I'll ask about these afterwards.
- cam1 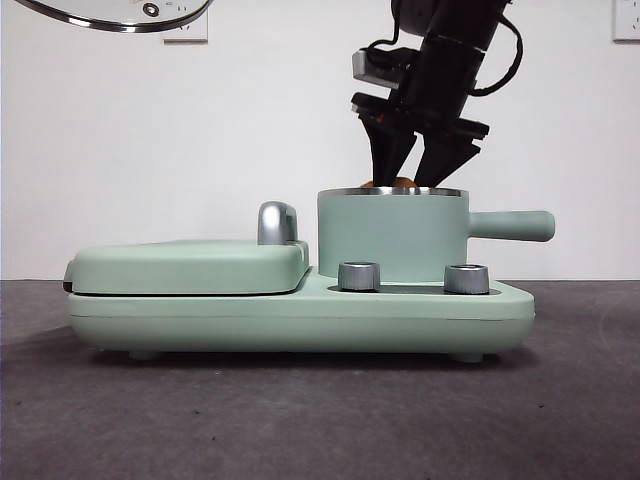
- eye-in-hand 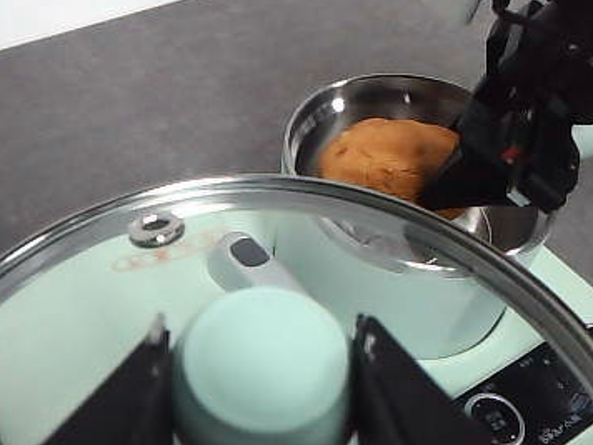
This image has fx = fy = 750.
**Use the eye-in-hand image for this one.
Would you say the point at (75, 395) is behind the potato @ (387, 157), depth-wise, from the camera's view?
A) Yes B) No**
B

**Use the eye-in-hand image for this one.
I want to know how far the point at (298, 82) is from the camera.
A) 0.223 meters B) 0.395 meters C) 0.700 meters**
C

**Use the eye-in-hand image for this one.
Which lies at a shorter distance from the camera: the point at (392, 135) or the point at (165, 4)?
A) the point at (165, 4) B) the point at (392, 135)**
B

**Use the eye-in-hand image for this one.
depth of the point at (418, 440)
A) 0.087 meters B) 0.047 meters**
A

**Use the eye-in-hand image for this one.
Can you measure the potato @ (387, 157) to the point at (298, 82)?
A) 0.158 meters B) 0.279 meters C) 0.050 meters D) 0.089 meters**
B

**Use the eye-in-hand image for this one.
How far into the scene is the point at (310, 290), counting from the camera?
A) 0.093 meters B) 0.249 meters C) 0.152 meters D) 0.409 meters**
D

